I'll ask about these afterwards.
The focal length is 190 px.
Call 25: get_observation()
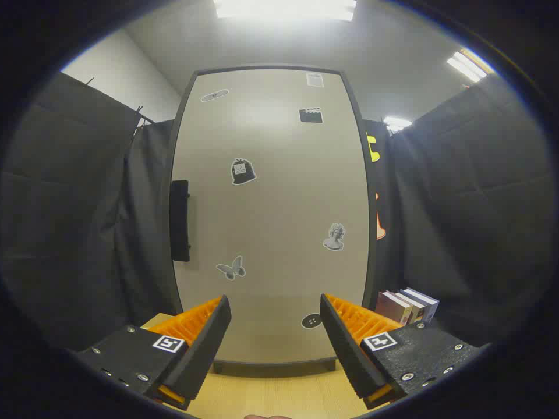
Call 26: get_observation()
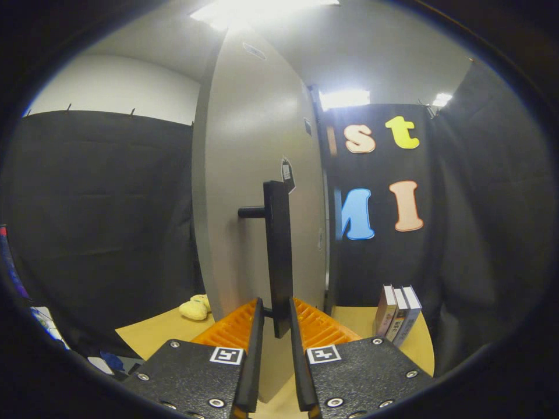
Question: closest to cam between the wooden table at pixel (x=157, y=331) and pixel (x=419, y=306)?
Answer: pixel (x=419, y=306)

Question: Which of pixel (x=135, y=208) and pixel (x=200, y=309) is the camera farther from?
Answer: pixel (x=135, y=208)

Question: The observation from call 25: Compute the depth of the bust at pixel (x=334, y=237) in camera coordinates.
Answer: about 0.297 meters

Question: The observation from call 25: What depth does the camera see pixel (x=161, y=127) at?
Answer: about 1.031 meters

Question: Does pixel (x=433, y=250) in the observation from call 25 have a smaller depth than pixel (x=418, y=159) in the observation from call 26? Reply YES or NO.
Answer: YES

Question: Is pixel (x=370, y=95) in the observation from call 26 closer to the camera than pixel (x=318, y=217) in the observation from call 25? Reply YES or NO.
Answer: NO

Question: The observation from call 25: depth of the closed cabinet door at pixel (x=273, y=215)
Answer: about 0.297 meters

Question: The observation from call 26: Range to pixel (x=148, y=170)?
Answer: about 1.037 meters

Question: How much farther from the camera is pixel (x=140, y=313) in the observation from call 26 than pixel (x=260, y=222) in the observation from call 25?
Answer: 0.462 meters

